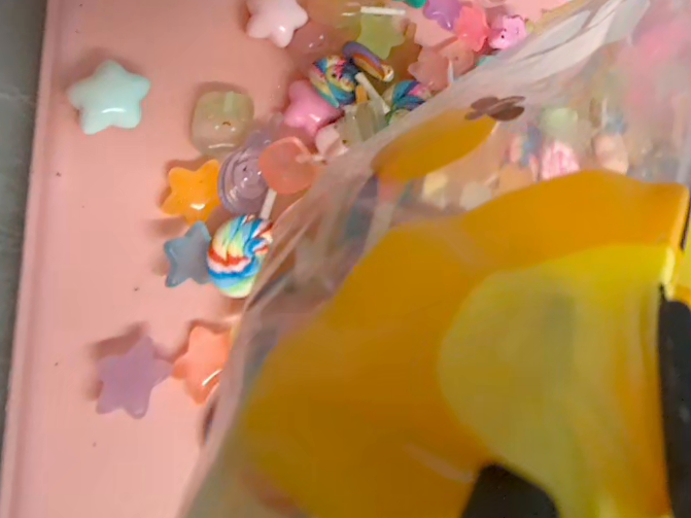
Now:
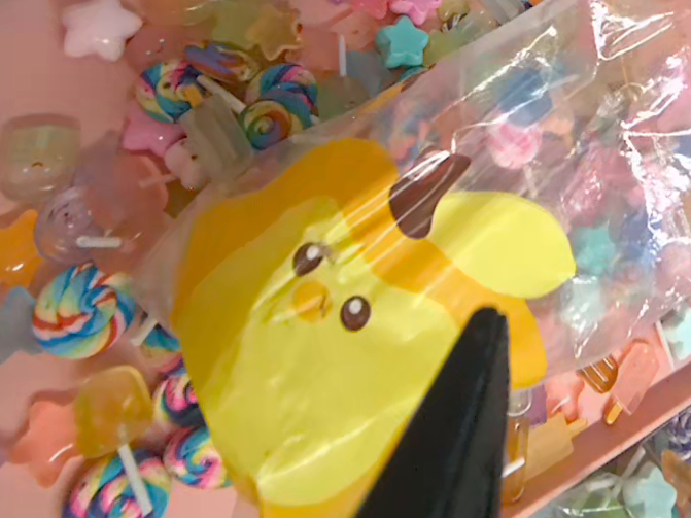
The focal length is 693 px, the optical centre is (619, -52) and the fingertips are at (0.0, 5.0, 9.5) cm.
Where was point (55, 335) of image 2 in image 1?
[223, 270]
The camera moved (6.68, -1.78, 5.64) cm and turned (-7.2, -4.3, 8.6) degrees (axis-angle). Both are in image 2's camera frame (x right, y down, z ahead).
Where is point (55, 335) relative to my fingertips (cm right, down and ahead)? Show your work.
Match in image 1: (223, 270)
Lens distortion: small
Without the rotation = (223, 270) rotated by (7.2, 4.3, -8.6) degrees = (348, 207)
Shift in x = 348 - 55 = 293 px
Pixels from centre = 348 - 619 = -271 px
Depth = (focal length * move right - pixels from centre * move ahead) / shift = (693 * 6.68 - (-271) * 5.64) / 293 = (4629.24 - (-1528.44)) / 293 = 6157.68 / 293 = 21.0 cm
Right of the camera ~ -17.1 cm
Down from the camera ~ 11.0 cm
From the fingertips = (right, down, depth) - fingertips = (-17.1, 11.0, 21.0) - (0.0, 5.0, 9.5) = (-17.1, 6.0, 11.5) cm
Would closing now pinch that exact spot? no
